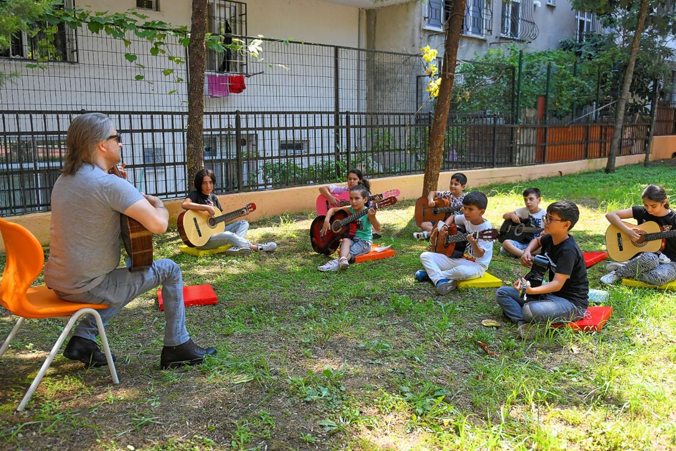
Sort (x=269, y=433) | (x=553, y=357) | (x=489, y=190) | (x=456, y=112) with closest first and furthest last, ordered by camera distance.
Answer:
(x=269, y=433) < (x=553, y=357) < (x=489, y=190) < (x=456, y=112)

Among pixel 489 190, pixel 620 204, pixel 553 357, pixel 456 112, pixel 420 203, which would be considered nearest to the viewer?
pixel 553 357

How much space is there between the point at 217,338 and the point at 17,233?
1.74m

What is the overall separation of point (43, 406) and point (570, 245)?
3.77 metres

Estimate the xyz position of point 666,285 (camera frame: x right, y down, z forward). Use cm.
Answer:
(323, 59, 592)

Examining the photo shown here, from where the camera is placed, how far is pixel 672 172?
15998mm

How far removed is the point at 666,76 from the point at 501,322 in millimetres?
17661

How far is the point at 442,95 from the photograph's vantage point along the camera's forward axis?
874 centimetres

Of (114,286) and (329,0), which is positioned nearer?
(114,286)

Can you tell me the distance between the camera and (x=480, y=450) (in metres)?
3.14

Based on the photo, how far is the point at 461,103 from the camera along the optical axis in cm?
1584

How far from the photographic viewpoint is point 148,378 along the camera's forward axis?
3.89 m

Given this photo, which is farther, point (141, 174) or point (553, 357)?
point (141, 174)

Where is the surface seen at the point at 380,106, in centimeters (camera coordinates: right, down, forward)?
(105, -293, 1504)

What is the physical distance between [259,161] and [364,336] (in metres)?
5.81

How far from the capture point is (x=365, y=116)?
11.5 metres

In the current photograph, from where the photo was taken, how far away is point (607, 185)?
13482mm

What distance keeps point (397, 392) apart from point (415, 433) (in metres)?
0.46

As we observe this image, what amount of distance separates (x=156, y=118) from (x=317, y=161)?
112 inches

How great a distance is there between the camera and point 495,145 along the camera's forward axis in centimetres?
1401

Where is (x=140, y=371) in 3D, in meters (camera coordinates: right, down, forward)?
(-1.28, 0.95, 4.00)

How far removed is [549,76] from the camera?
15.2m

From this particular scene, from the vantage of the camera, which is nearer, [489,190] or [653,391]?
[653,391]
